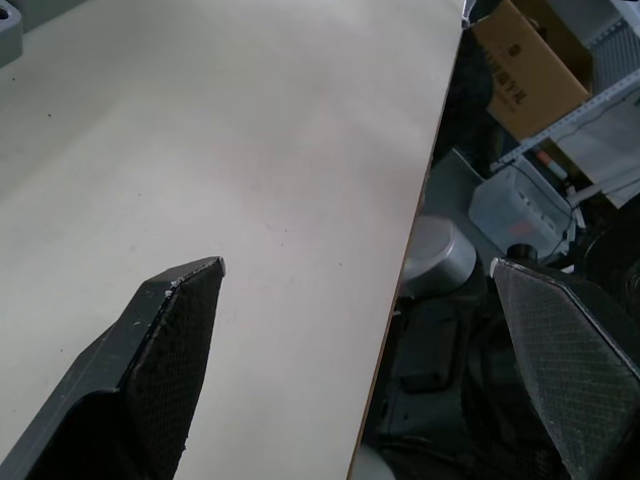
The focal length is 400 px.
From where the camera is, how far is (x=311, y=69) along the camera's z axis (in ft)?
0.74

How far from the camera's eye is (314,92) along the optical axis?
0.708 ft

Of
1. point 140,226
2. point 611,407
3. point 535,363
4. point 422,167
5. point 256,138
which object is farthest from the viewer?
point 422,167

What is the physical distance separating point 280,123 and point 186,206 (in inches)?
2.76

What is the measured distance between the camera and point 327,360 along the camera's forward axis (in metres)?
0.15

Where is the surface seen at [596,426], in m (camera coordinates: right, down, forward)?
(0.044, 0.029, 0.062)

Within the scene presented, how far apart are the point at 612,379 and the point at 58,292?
13.3 cm

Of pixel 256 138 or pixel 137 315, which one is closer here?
pixel 137 315

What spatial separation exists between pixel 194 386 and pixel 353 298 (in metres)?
0.10

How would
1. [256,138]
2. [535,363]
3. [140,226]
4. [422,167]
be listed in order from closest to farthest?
[535,363] < [140,226] < [256,138] < [422,167]

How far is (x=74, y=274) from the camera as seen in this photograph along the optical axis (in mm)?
121

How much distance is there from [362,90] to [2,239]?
192 mm

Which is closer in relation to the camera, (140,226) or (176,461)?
(176,461)

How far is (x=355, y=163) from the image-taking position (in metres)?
0.21

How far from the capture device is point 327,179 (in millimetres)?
196

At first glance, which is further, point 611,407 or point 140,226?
point 140,226

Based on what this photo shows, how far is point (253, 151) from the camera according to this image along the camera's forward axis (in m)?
0.18

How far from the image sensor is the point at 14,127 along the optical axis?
5.12 inches

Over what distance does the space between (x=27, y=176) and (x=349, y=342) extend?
12.5 cm

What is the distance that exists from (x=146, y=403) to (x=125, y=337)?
0.01m

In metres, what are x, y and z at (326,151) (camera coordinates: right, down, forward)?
(0.003, -0.045, 0.204)

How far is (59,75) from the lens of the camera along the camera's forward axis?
0.15m

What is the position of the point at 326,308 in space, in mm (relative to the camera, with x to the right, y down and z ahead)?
(3, 28, 162)
